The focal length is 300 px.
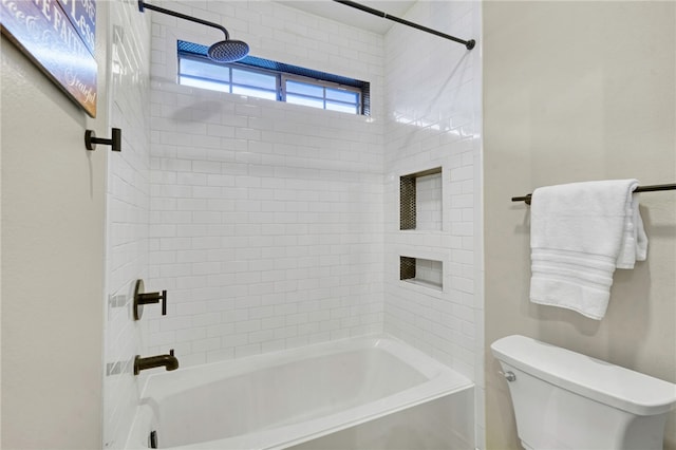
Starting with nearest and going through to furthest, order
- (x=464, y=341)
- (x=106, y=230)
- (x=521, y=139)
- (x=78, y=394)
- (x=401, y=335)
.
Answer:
1. (x=78, y=394)
2. (x=106, y=230)
3. (x=521, y=139)
4. (x=464, y=341)
5. (x=401, y=335)

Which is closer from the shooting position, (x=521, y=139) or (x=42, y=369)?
(x=42, y=369)

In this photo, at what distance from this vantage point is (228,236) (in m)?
2.12

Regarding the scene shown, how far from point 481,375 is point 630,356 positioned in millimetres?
743

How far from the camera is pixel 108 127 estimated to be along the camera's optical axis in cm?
88

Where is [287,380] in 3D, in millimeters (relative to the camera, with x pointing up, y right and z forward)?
(-1098, -353, 2119)

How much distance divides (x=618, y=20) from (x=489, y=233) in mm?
1019

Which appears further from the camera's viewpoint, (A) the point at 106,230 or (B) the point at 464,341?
(B) the point at 464,341

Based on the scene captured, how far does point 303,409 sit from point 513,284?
1.61 m

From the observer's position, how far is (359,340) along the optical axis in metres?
2.44

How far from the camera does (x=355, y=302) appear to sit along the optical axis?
2508 mm

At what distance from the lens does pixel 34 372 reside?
1.52 ft

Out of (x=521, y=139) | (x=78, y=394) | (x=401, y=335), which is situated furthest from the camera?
(x=401, y=335)

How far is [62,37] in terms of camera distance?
20.6 inches

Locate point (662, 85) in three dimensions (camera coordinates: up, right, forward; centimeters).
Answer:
(49, 114, 106)

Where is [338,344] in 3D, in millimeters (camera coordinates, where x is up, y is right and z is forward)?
(-951, 4, 2387)

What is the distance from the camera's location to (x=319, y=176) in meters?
2.39

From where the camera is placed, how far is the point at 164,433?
64.4 inches

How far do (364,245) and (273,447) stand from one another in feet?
5.20

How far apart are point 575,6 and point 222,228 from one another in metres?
2.23

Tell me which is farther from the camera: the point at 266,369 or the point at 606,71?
the point at 266,369

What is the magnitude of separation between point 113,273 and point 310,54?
2131 millimetres

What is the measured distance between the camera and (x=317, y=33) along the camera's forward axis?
2406 millimetres
